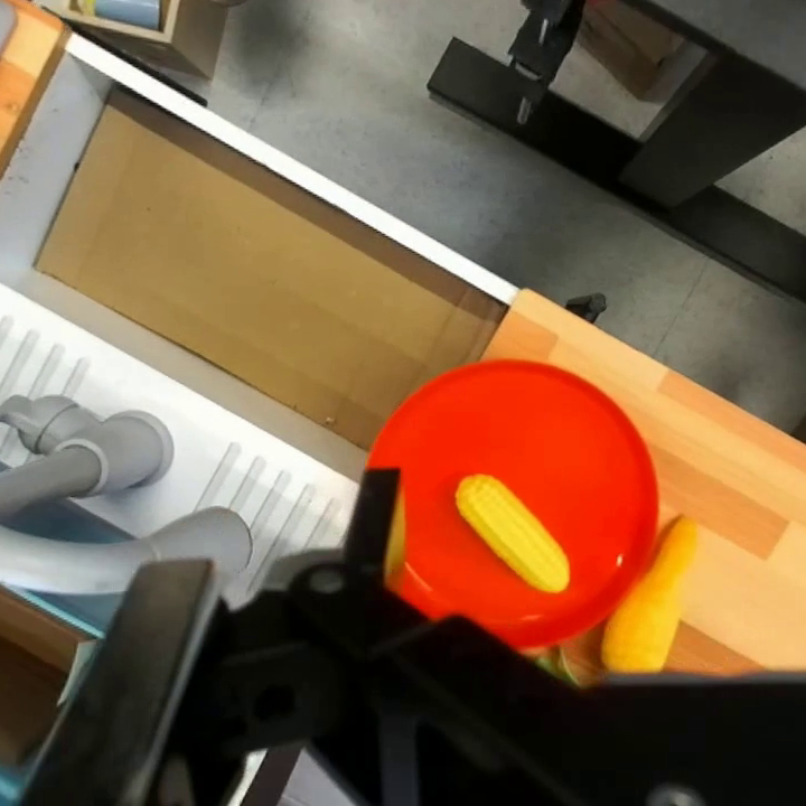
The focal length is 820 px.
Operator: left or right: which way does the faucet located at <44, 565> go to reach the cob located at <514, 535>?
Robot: Right.
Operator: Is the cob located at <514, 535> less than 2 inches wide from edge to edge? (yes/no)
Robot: Yes.
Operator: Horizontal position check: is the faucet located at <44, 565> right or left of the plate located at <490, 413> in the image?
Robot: Left.
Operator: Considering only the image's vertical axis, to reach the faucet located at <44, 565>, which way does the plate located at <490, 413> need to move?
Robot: Down.
